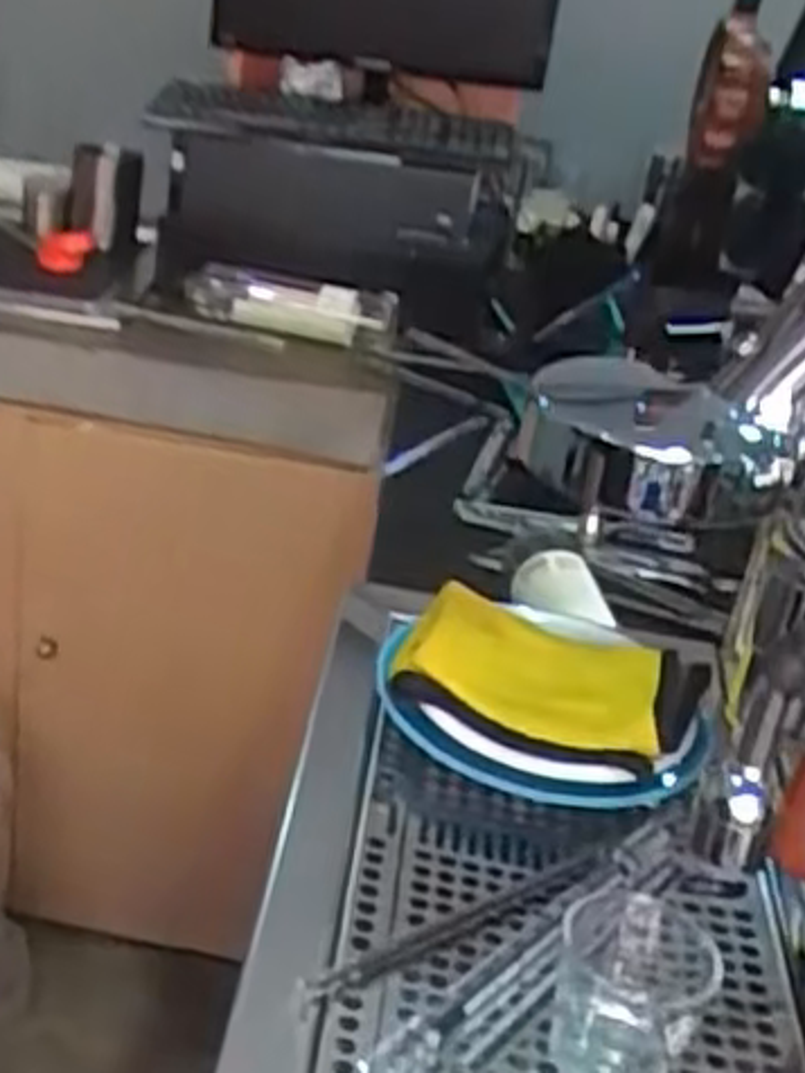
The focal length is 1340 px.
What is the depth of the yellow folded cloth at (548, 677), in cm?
62.2
